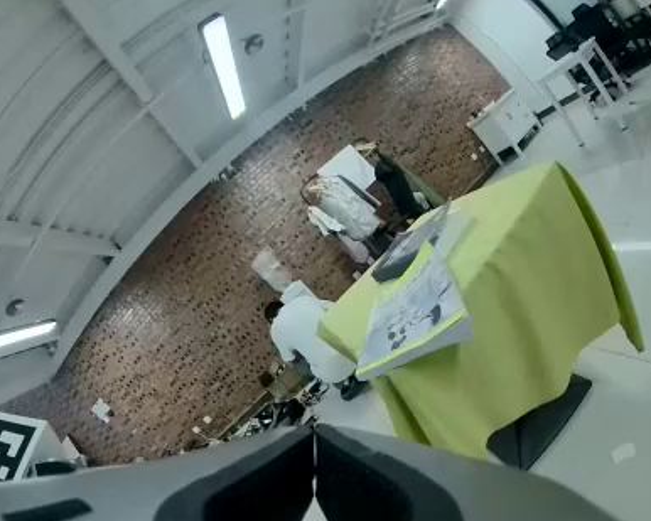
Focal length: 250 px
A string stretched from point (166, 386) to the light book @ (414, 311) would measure 3.60 meters.
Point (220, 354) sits 2.89 meters from the camera.
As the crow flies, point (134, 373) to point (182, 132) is 3.12 meters.
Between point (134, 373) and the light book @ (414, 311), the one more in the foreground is the light book @ (414, 311).
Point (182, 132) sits 2.60 meters from the camera.
